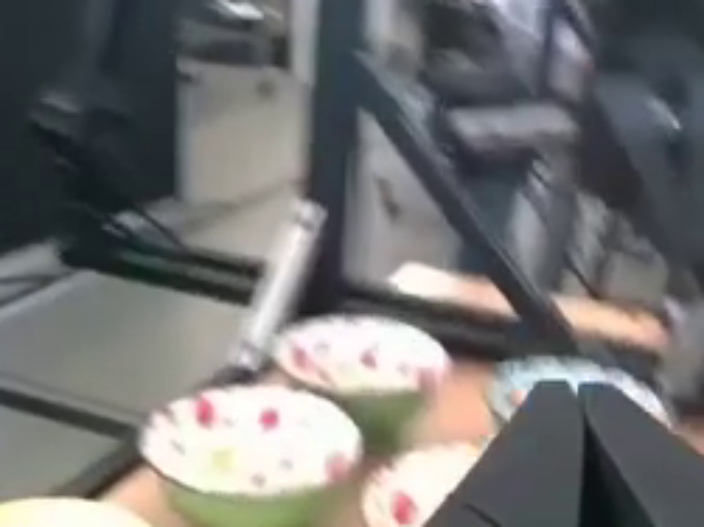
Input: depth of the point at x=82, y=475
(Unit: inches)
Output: about 22.9 in
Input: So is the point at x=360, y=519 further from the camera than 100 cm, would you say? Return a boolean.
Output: false
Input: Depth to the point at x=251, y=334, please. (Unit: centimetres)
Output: about 75.9 cm
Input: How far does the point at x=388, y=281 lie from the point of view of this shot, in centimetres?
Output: about 88.1 cm
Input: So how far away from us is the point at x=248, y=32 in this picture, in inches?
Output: about 162.0 in
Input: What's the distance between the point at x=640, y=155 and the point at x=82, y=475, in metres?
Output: about 0.392 m
